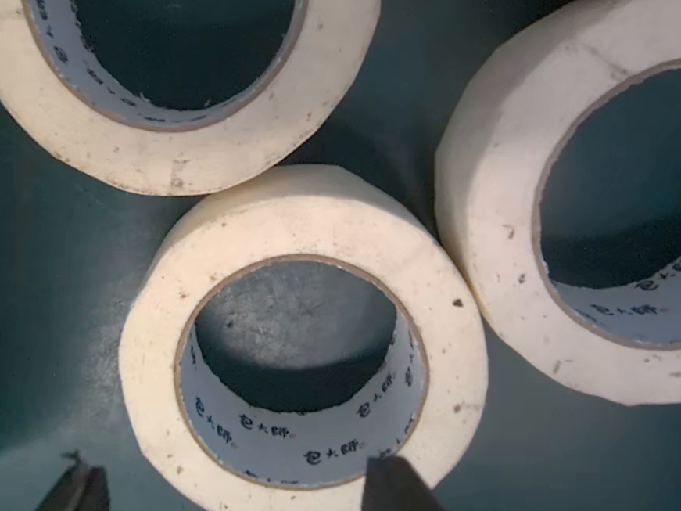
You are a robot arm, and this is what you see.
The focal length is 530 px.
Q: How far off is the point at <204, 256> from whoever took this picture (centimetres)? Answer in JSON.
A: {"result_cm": 15.8}
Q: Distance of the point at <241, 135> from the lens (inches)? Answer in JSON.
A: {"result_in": 5.9}
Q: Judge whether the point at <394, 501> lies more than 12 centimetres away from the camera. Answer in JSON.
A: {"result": false}
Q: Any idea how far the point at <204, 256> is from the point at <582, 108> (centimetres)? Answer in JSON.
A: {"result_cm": 11.3}
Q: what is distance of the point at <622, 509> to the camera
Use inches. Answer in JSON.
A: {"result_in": 10.2}
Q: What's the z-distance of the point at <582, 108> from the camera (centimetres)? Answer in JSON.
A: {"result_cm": 16.0}
